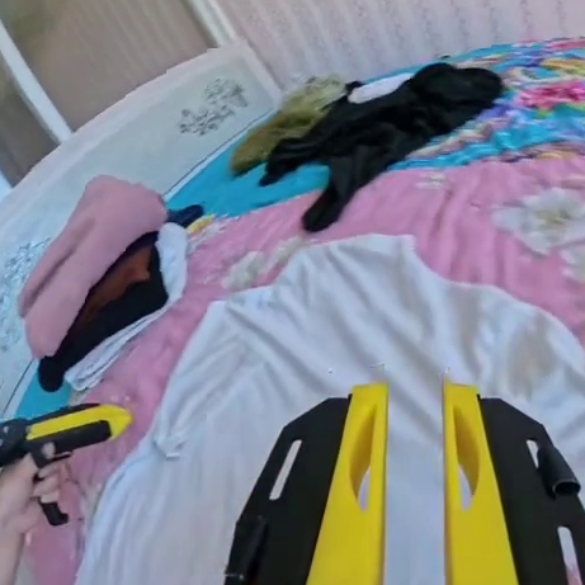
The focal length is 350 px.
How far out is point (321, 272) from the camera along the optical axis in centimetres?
37.6

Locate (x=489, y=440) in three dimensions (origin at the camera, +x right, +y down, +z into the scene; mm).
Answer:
(48, 36, 73)

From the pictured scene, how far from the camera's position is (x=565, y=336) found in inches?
6.93

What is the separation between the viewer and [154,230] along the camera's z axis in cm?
57.1

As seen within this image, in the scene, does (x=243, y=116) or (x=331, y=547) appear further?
(x=243, y=116)

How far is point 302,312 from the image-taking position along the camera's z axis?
358 mm

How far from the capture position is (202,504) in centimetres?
26.1

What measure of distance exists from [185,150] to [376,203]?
1.059 m

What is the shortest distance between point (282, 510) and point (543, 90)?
0.740 metres

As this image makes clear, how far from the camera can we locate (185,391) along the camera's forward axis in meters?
0.384

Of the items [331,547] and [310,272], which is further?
[310,272]

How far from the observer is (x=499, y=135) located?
42.8cm

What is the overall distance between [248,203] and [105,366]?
39.7 centimetres

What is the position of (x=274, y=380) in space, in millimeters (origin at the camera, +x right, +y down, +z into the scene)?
(-18, 77, 318)

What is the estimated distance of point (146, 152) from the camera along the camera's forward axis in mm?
1190

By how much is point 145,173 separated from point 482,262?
1198 millimetres

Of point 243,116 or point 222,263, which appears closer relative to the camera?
point 222,263

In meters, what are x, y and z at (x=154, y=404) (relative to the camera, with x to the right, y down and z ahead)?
(-0.168, 0.120, 0.404)

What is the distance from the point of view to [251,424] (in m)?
0.298

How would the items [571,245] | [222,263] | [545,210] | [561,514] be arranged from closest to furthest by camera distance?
1. [561,514]
2. [571,245]
3. [545,210]
4. [222,263]

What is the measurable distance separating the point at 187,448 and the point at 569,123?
612 millimetres

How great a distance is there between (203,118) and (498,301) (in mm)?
1368

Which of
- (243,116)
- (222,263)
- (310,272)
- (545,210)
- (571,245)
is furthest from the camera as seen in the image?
(243,116)
